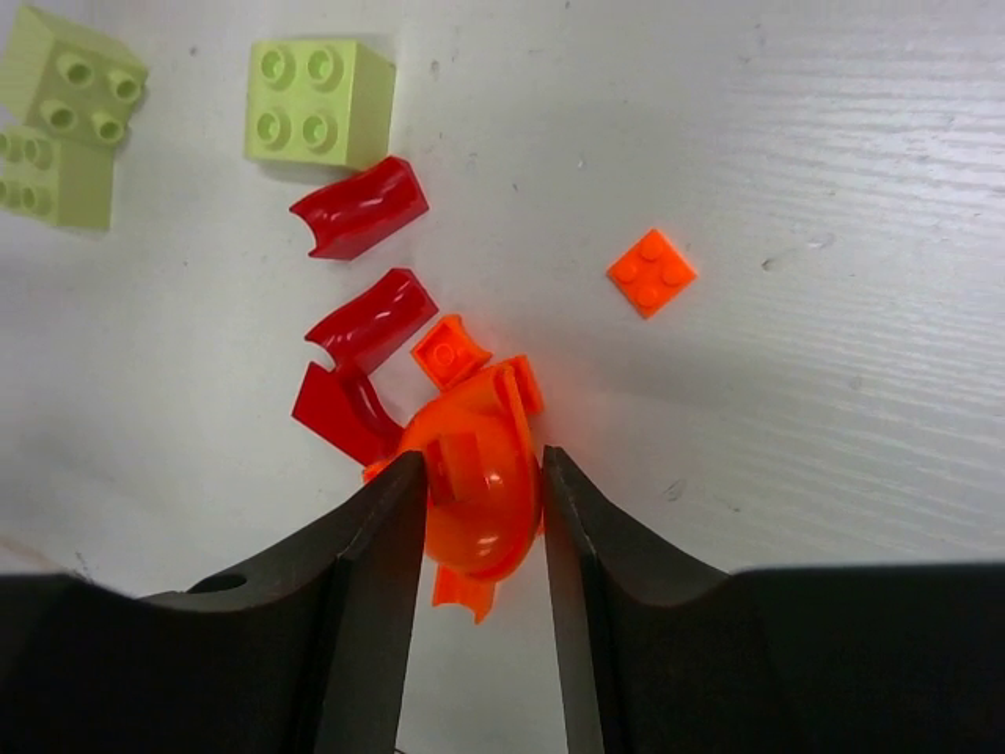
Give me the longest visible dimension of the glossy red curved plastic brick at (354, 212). I'd guess 0.032 m.
